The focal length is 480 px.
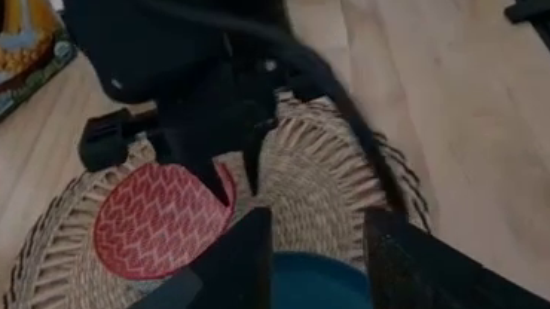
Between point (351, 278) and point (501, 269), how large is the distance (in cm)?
11.0

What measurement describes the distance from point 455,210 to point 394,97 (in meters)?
0.149

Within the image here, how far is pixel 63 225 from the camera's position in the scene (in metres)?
0.481

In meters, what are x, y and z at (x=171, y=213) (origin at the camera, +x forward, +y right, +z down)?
(0.381, -0.081, 0.046)

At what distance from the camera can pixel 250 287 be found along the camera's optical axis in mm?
75

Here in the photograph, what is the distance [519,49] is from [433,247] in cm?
48.5

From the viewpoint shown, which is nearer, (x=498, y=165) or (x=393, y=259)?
(x=393, y=259)

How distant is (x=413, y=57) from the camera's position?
0.526 m

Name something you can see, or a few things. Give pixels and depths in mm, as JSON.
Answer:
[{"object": "pink bowl", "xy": [161, 219], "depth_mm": 381}]

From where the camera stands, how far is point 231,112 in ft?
0.887

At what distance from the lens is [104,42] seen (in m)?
0.221

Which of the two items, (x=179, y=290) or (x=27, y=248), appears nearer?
(x=179, y=290)

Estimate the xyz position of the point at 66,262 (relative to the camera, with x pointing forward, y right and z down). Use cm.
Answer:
(44.8, -19.4, 10.0)

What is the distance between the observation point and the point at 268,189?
44.5 centimetres

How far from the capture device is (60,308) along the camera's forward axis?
16.31 inches

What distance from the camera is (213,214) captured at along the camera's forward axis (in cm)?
37.3

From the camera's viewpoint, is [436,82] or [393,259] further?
[436,82]

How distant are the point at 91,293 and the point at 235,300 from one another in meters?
0.396
